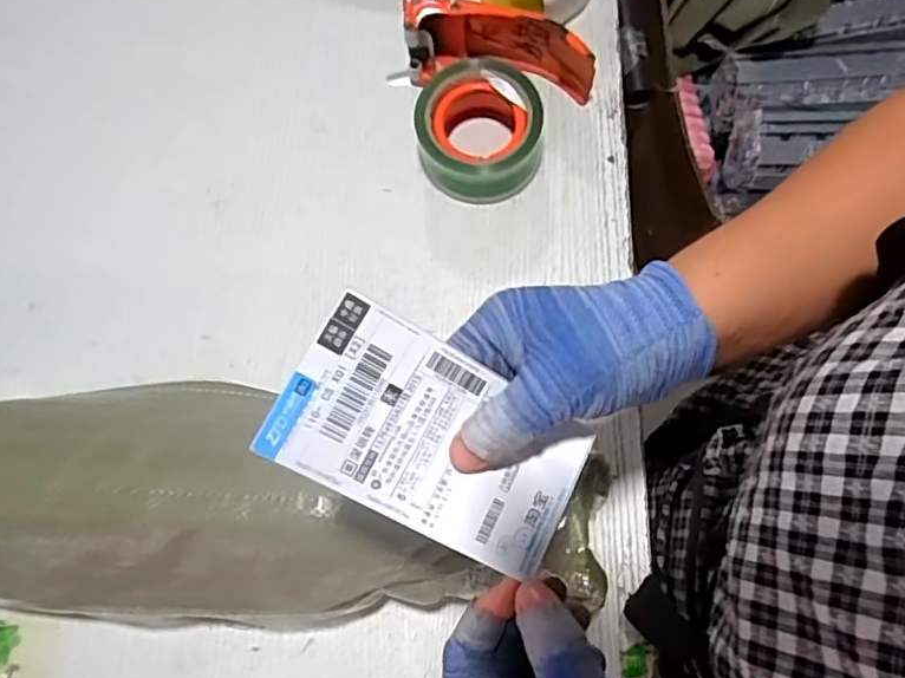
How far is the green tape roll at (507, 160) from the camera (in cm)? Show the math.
Edges: (478, 60), (478, 204)
True span ≈ 11.5 cm
Span in the image = 204 − 60 = 144 px
Focal length ≈ 680 px
Depth = focal length × true span / span in the image = 680 × 11.5 / 144 = 54.3 cm
